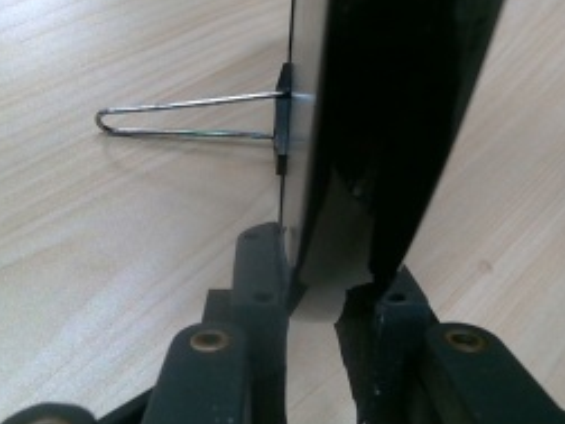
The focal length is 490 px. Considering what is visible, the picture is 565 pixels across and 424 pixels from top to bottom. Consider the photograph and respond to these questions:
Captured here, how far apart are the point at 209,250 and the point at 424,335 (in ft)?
0.369

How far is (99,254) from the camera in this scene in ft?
0.542

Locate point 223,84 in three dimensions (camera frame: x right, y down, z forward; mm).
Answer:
(-27, -57, 218)

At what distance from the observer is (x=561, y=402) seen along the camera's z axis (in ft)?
0.594

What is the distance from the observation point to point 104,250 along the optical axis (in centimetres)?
16.7

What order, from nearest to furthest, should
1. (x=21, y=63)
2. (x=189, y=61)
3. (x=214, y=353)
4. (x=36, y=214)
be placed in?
(x=214, y=353)
(x=36, y=214)
(x=21, y=63)
(x=189, y=61)

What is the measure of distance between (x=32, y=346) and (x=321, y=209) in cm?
12.3

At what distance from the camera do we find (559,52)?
0.292 metres

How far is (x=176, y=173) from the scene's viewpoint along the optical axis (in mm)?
189

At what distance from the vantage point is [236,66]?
8.85 inches

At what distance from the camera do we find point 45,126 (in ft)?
0.606

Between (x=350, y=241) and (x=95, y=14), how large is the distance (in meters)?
0.201

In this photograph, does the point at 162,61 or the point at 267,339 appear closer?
the point at 267,339

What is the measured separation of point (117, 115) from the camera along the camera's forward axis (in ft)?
0.642

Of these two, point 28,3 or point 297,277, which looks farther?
point 28,3

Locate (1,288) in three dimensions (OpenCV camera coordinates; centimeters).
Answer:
(-9.1, 2.5, 15.2)

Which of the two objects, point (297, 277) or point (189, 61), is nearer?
point (297, 277)

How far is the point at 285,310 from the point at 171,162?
0.127 metres

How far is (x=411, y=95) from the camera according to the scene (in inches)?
2.07

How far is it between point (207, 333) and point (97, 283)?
0.101 meters

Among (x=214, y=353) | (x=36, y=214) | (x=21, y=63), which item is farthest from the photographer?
(x=21, y=63)

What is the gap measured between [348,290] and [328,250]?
1.1cm

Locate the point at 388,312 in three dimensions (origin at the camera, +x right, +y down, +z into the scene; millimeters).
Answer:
(16, 16, 75)
